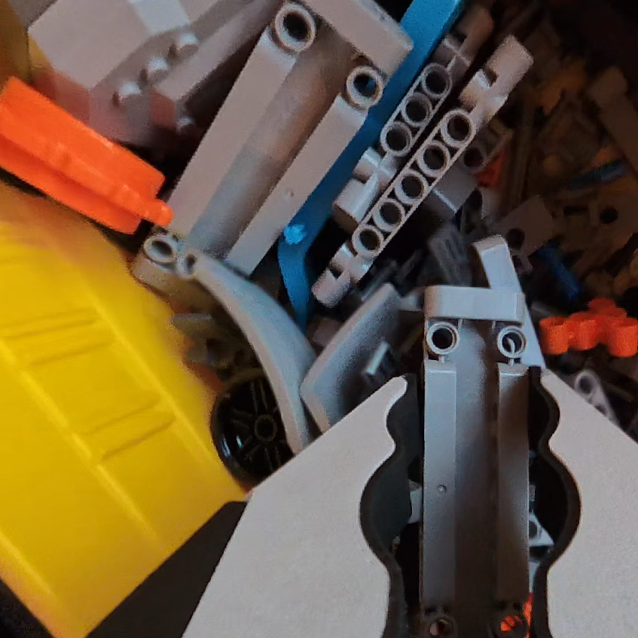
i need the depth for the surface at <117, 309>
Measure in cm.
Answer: 17.1 centimetres.
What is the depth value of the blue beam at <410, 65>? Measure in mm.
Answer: 145 millimetres.
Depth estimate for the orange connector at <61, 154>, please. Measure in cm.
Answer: 13.8 centimetres.
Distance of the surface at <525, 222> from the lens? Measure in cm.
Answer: 15.2 centimetres.
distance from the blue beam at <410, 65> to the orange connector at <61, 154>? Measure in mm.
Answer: 72 millimetres.
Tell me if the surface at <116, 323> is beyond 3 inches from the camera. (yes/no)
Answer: Yes.
